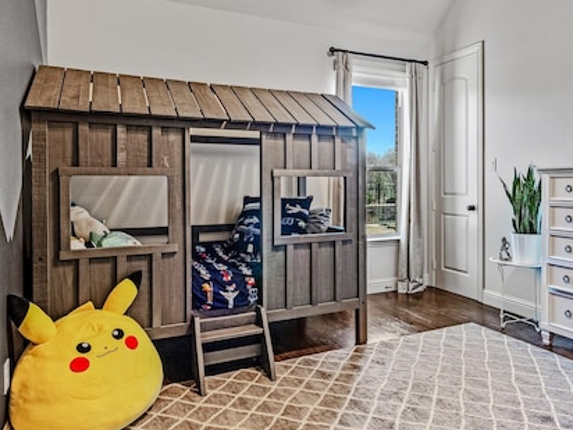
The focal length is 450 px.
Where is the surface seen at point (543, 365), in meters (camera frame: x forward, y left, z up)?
(2.75, -1.57, -0.91)

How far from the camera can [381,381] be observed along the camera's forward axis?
2.57 meters

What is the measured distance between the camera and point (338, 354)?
118 inches

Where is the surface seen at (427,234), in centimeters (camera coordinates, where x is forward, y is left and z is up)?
(474, -150, -20)

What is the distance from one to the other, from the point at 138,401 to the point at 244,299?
37.2 inches

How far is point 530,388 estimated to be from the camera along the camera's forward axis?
246 cm

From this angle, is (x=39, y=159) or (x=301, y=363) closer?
(x=39, y=159)

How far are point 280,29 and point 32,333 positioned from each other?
3200 mm

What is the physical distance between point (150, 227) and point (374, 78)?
2.64 metres

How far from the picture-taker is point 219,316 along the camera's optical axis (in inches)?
109

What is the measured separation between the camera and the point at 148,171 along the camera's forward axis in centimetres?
248

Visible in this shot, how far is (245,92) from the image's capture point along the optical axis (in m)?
3.01

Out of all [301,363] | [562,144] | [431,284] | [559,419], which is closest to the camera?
[559,419]

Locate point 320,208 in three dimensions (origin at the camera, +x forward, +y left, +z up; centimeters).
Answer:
(424, -33, 7)

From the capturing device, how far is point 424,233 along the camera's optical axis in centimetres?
471

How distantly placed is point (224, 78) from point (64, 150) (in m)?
1.87

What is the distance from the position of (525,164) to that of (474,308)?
1.33m

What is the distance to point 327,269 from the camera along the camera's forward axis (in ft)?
9.98

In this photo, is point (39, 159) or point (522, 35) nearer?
point (39, 159)

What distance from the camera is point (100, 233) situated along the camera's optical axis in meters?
2.92

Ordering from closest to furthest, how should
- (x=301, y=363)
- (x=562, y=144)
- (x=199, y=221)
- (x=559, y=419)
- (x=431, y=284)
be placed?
(x=559, y=419)
(x=301, y=363)
(x=562, y=144)
(x=199, y=221)
(x=431, y=284)

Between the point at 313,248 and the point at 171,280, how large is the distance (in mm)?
934

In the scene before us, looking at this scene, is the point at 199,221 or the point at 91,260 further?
the point at 199,221
